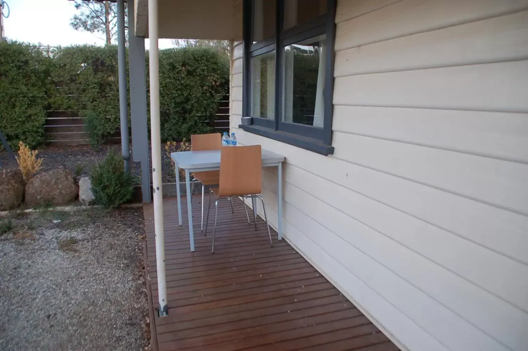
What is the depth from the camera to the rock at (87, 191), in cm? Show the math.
Edge pixels: (86, 176), (86, 205)
True size parallel to the image plane ~ 33.7 cm
Size in pixels = 205 - 176 = 29 px
Focal length ~ 380 px
Depth = focal length * true size / size in pixels = 380 * 33.7 / 29 = 441.6 cm
